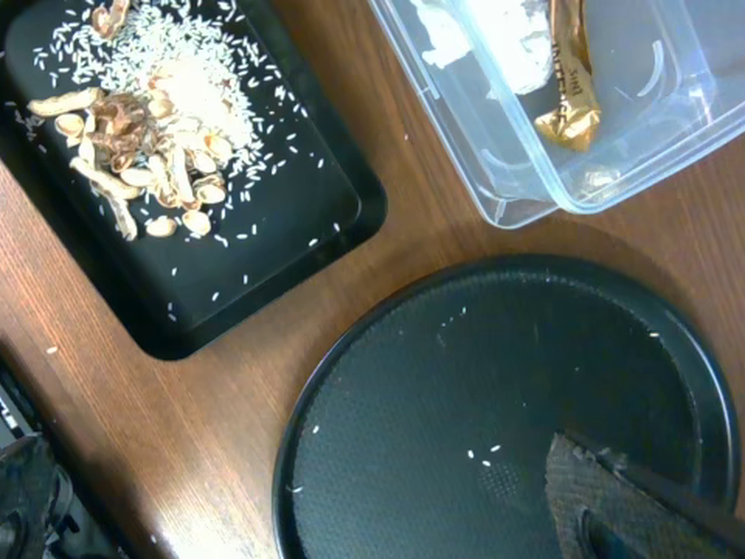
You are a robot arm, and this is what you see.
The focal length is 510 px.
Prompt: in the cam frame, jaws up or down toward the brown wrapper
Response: Up

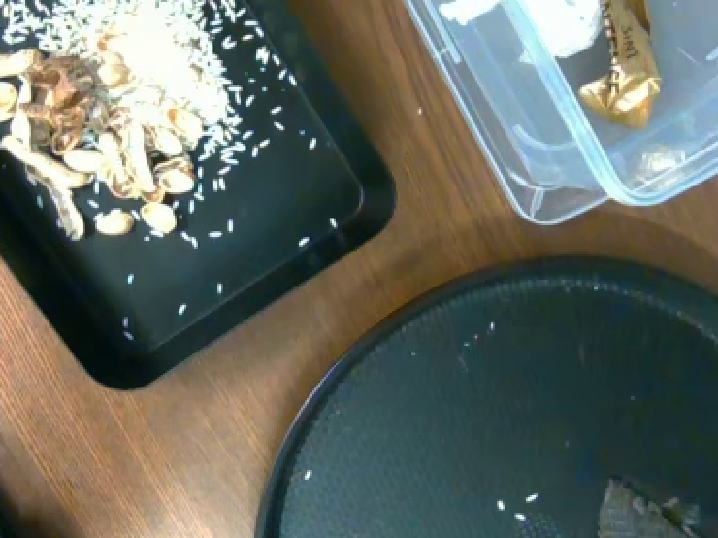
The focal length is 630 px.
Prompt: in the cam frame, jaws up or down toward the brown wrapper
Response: Up

